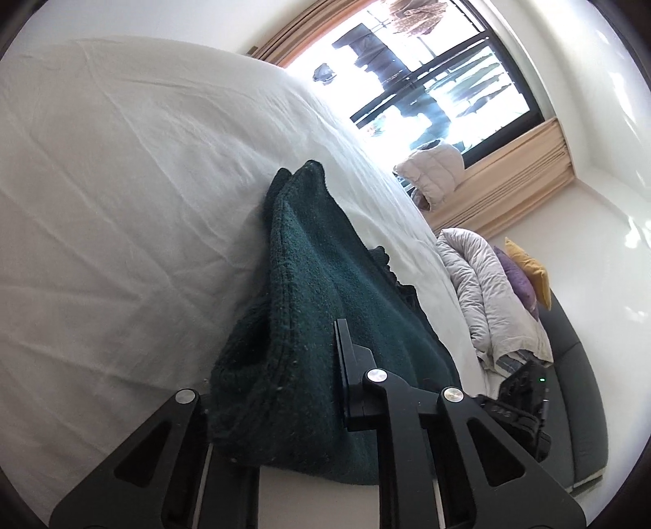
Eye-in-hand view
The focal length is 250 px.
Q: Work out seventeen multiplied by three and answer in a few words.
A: It is 51
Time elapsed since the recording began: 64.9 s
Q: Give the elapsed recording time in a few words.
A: 64.9 seconds
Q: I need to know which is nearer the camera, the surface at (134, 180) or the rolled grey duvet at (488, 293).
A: the surface at (134, 180)
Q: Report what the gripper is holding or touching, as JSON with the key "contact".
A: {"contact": "dark green fabric item"}
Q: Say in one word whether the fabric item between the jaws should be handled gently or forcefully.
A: Gently
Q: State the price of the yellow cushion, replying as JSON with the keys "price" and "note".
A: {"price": null, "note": "The photo can't show what the cushion cost."}
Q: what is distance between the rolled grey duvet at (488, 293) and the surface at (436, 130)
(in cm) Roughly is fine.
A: 222 centimeters
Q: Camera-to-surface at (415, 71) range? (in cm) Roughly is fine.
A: 171 centimeters
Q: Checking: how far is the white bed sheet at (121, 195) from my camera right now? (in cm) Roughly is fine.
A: 10 centimeters
